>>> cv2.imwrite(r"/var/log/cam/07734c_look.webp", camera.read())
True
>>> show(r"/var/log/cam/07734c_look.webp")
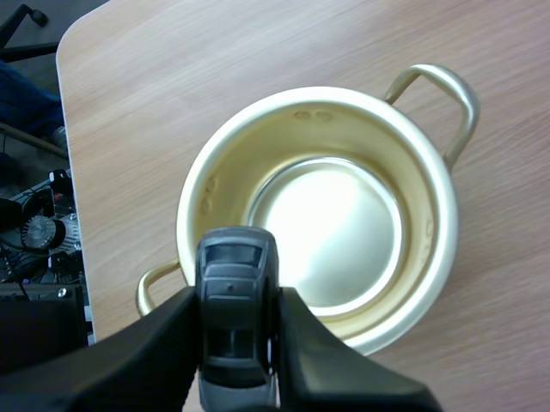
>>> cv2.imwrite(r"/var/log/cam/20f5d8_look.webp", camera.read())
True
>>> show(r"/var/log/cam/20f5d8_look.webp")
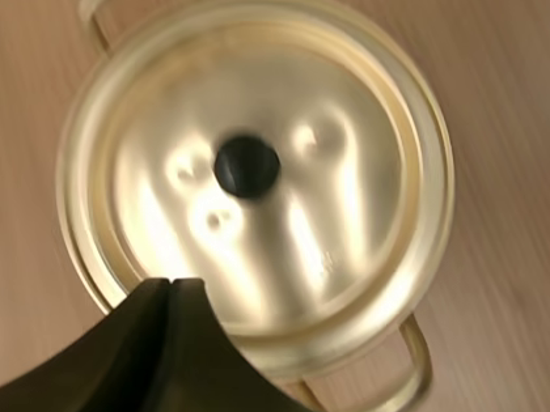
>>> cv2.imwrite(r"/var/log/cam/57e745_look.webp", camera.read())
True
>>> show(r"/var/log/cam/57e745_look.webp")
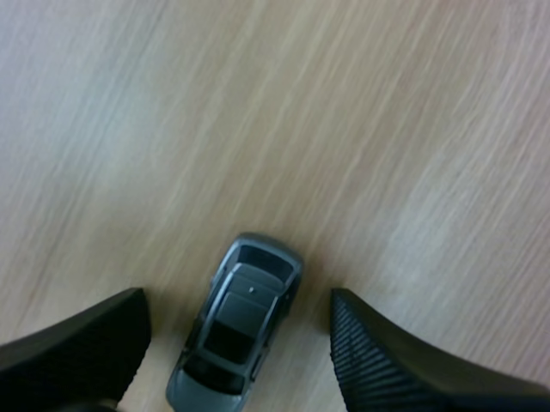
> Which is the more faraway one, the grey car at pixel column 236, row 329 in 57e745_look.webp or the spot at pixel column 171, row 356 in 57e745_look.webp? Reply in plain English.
The spot at pixel column 171, row 356 in 57e745_look.webp is more distant.
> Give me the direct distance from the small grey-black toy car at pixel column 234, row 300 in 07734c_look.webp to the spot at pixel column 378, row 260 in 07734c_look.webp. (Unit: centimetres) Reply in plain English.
The distance is about 16.5 centimetres.
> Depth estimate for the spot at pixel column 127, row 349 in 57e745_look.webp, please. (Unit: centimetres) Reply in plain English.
Approximately 10.3 centimetres.
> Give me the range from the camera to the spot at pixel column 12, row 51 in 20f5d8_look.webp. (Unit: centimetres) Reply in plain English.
Around 31.1 centimetres.
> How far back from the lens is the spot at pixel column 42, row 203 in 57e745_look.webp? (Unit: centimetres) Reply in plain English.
Maybe 12.4 centimetres.
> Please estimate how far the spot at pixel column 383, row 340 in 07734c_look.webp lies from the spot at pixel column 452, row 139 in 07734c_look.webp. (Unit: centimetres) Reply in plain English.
I'd say 16.2 centimetres.
